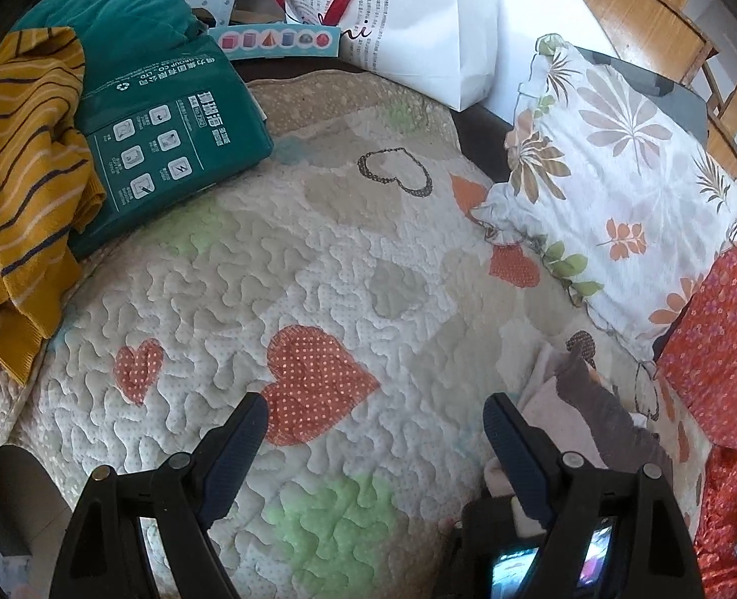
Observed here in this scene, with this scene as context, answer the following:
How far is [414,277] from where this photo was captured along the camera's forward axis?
306mm

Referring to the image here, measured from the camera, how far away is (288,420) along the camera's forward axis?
0.192m

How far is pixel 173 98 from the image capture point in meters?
0.214

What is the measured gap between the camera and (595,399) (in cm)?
27.2

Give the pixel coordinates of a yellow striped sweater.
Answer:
(29, 175)

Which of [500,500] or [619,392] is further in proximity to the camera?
[619,392]

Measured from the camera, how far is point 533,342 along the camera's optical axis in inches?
12.79

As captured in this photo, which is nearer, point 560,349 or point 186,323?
point 186,323

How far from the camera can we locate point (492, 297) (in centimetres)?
33.6

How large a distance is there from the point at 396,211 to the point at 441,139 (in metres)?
0.294

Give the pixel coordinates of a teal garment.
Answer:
(124, 20)

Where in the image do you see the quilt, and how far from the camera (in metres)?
[329, 275], 0.270 metres

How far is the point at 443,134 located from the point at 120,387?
2.090 feet

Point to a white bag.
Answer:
[430,35]

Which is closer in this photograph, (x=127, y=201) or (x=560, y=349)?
(x=127, y=201)

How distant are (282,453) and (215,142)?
28.3 centimetres

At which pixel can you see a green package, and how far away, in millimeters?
(163, 125), 211 millimeters

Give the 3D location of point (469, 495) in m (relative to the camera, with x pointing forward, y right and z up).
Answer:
(0.202, 0.081, -0.158)

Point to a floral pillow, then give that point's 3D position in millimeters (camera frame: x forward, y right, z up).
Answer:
[620,175], at (316, 374, 190)

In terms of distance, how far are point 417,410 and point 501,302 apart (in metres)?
0.180

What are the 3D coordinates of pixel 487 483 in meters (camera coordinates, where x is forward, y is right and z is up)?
(0.209, 0.098, -0.152)

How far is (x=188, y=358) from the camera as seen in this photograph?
18.5 cm

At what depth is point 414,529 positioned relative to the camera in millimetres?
173
